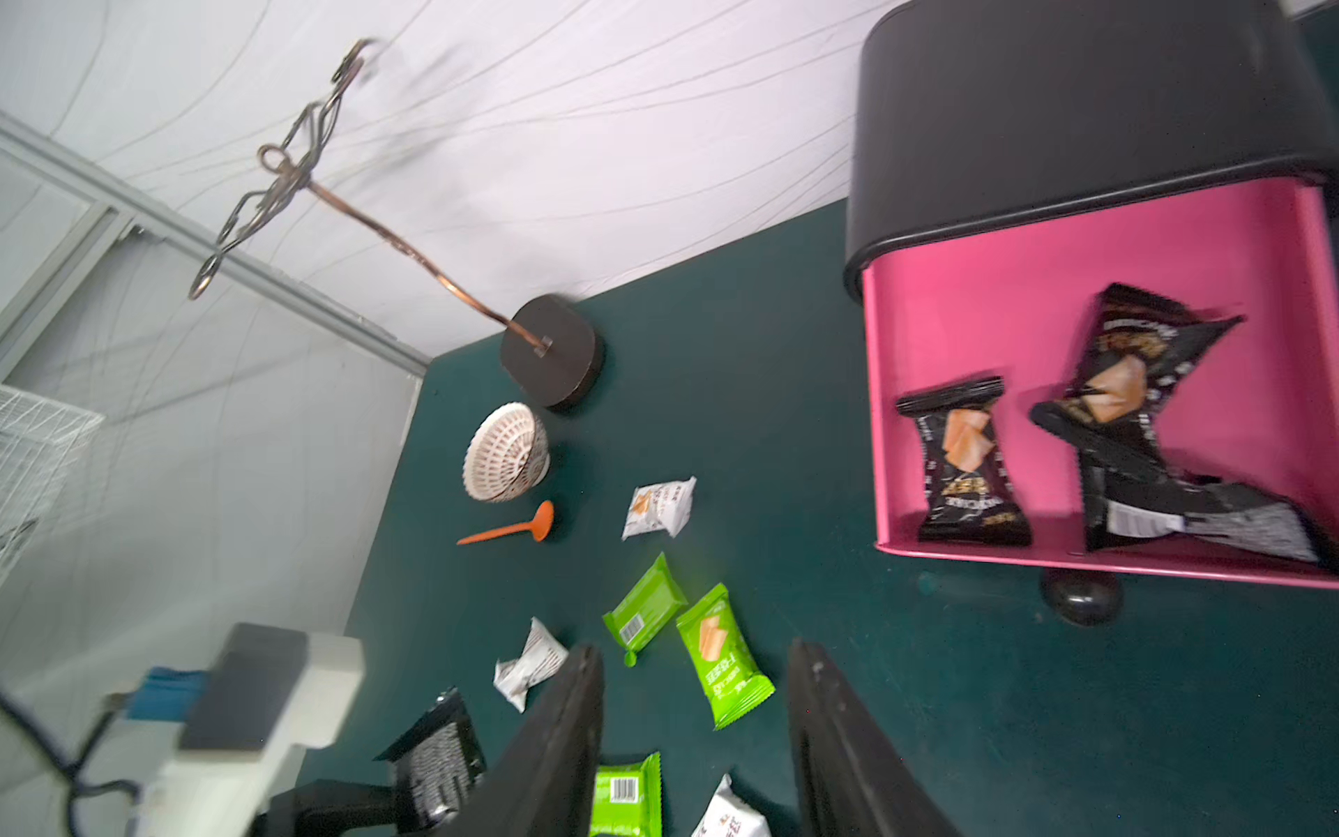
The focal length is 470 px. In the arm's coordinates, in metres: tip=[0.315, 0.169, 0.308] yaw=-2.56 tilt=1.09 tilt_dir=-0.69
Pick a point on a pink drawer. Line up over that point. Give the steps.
Pink drawer: at (1049, 238)
Where the gripper would land: (896, 709)
Gap right in the image ≈ 0.140 m
Gap up in the image ≈ 0.200 m
Image right, in the arm's axes = (cos(yaw), sin(yaw)) = (cos(-2.56), sin(-2.56)) = (-0.836, -0.549)
Image up, in the arm's axes = (-sin(yaw), cos(yaw)) = (0.549, -0.836)
Move = gap right × image right + gap up × image up = 0.140 × (-0.836, -0.549) + 0.200 × (0.549, -0.836) = (-0.007, -0.244) m
Goal = tip + move = (0.315, 0.169) + (-0.007, -0.244) = (0.308, -0.075) m
Distance to move = √((-0.007)² + (-0.244)²) = 0.244 m
Lined up already (within 0.02 m)? 0.244 ≥ 0.02, so no
